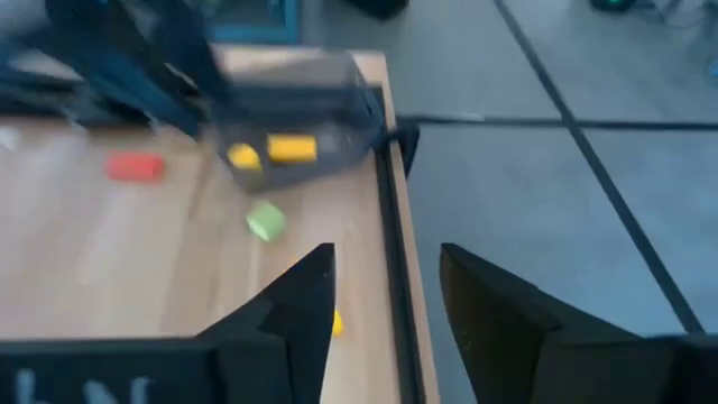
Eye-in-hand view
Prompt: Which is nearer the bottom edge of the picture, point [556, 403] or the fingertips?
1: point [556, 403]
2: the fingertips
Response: 1

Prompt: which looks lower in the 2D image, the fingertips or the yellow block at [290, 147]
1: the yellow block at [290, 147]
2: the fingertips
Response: 2

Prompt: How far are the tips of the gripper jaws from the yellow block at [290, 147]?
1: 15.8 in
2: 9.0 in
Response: 1

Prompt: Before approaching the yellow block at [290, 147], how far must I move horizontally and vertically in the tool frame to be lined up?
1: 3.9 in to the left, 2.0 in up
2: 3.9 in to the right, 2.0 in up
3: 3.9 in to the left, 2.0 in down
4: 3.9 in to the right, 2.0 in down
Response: 3

